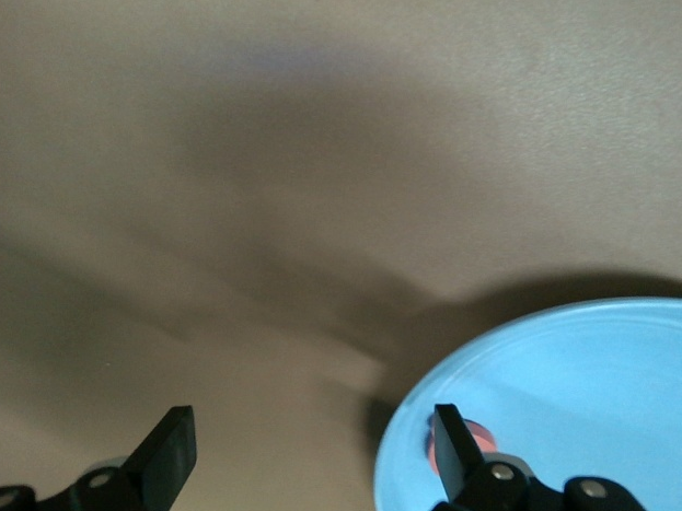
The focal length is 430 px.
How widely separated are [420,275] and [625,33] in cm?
10.7

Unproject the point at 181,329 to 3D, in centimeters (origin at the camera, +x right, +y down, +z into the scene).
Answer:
(-7.9, 3.7, 20.9)

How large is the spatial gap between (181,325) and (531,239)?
164mm

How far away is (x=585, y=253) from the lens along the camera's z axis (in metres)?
0.161

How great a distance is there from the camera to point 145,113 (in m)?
0.174

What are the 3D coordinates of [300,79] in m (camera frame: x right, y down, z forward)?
(-0.015, -0.066, 0.158)

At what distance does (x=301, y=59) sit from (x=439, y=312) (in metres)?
0.114

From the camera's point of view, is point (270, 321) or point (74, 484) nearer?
point (74, 484)

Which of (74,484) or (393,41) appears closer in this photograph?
(74,484)

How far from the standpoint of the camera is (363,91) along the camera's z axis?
15.5 cm

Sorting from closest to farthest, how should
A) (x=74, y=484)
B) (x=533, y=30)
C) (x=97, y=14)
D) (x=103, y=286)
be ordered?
(x=74, y=484) → (x=533, y=30) → (x=97, y=14) → (x=103, y=286)

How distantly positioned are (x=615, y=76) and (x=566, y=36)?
21mm

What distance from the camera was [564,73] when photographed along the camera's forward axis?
0.464 feet

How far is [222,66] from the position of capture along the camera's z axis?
162mm

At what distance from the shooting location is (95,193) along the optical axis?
0.628 ft

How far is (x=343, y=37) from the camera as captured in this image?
15.0 cm

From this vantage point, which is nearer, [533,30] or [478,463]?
[478,463]

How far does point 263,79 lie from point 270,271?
80 mm

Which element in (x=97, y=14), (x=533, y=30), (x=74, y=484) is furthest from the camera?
(x=97, y=14)

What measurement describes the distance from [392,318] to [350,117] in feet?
0.282

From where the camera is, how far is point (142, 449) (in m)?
0.119

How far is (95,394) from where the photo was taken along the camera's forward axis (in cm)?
23.7

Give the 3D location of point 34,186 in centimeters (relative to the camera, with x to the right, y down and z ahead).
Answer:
(-14.3, -3.2, 19.6)
